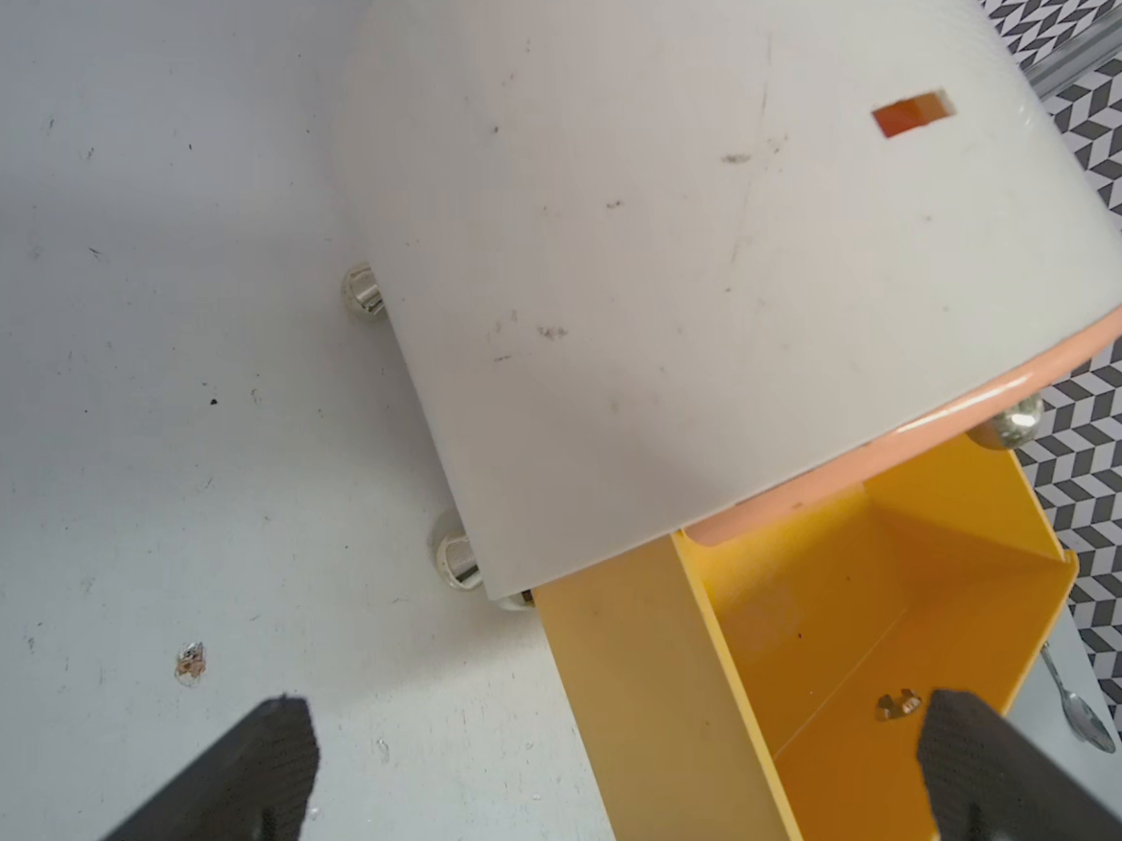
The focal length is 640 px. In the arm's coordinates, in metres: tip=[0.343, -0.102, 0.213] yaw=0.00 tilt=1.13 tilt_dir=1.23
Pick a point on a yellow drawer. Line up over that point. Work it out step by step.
Yellow drawer: at (758, 606)
Going straight down, the gripper lands at: (253, 732)
Error right in the image ≈ 0.166 m
Error up in the image ≈ 0.043 m
Image right, in the arm's axes = (cos(yaw), sin(yaw)) = (cos(0.00), sin(0.00)) = (1.000, 0.000)
Image up, in the arm's axes = (-sin(yaw), cos(yaw)) = (0.000, 1.000)
Move = error right × image right + error up × image up = 0.166 × (1.000, 0.000) + 0.043 × (0.000, 1.000) = (0.166, 0.043) m
Goal = tip + move = (0.343, -0.102) + (0.166, 0.043) = (0.509, -0.059) m
Distance to move = √(0.166² + 0.043²) = 0.171 m
Lined up already (within 0.02 m)? 0.171 ≥ 0.02, so no
